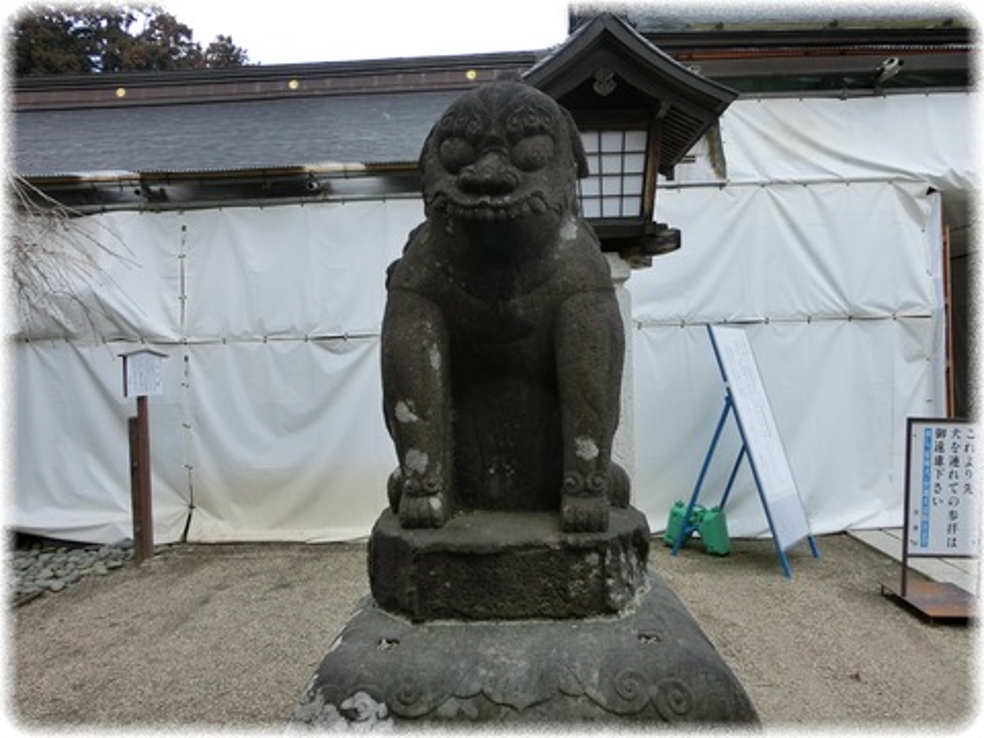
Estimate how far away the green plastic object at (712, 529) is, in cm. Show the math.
Opposite edges: (708, 507), (717, 556)
Physical size ≈ 35.0 cm
Size in the image = √((717 − 708)² + (556 − 507)²) = 50 px
Focal length ≈ 630 px
Depth = focal length × physical size / size in the image = 630 × 35.0 / 50 = 441.0 cm
